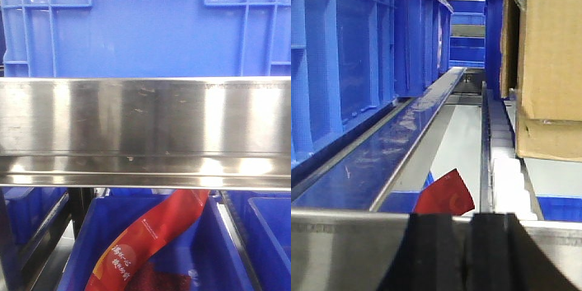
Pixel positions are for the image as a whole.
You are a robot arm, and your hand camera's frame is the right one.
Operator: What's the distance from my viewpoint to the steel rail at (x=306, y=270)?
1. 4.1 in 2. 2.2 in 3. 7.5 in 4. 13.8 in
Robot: 3. 7.5 in
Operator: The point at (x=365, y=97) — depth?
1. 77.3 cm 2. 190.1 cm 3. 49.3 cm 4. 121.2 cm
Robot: 3. 49.3 cm
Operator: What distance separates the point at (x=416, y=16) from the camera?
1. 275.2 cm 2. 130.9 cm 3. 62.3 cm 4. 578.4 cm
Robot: 3. 62.3 cm
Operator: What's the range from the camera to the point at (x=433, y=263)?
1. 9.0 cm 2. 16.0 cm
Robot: 1. 9.0 cm
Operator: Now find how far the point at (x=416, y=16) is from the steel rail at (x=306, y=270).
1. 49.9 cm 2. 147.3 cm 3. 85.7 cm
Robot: 1. 49.9 cm
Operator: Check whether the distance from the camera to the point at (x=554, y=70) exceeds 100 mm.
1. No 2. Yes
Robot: 2. Yes
